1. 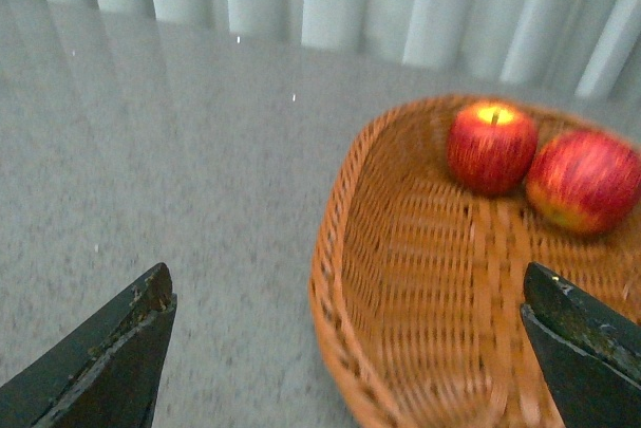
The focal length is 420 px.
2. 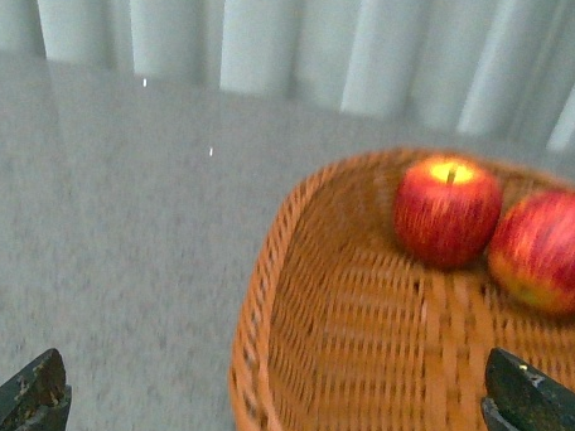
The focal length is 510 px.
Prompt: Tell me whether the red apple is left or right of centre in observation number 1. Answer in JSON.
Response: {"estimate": "right"}

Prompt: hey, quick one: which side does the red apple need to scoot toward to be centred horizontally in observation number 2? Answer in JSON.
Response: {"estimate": "left"}

